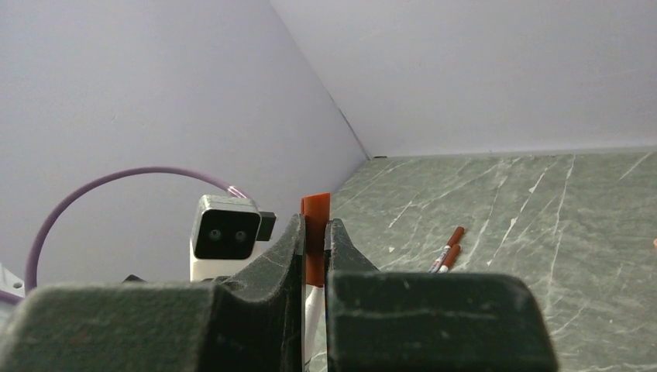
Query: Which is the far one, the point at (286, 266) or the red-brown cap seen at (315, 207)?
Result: The red-brown cap seen at (315, 207)
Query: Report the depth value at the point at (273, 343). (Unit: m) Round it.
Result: Around 0.07 m
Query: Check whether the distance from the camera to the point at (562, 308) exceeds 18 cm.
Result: Yes
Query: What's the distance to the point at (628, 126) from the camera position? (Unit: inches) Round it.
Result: Around 20 in
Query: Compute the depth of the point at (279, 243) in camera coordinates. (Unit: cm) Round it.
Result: Around 11 cm
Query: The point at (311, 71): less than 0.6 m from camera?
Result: No
